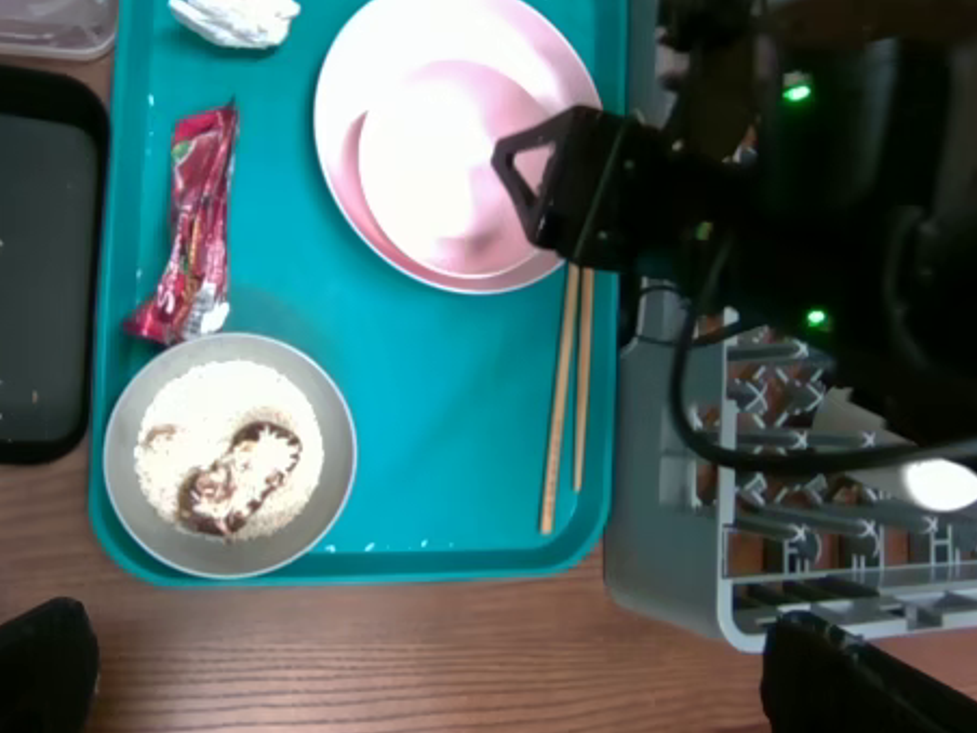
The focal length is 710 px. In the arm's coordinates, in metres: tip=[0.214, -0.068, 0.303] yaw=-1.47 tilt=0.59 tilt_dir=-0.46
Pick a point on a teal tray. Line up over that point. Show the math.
Teal tray: pixel (452, 440)
Going straight down, the gripper lands at: (246, 470)
Offset right in the picture ≈ 0.124 m
Offset up in the picture ≈ 0.015 m
Picture right, in the arm's axes = (cos(yaw), sin(yaw)) = (cos(-1.47), sin(-1.47)) = (0.101, -0.995)
Picture up, in the arm's axes = (-sin(yaw), cos(yaw)) = (0.995, 0.101)
Move = offset right × picture right + offset up × picture up = 0.124 × (0.101, -0.995) + 0.015 × (0.995, 0.101) = (0.027, -0.122) m
New position = tip + move = (0.214, -0.068) + (0.027, -0.122) = (0.241, -0.190) m
Distance to move = √(0.027² + (-0.122)²) = 0.125 m
Lined up to begin with (within 0.02 m)? 0.125 ≥ 0.02, so no
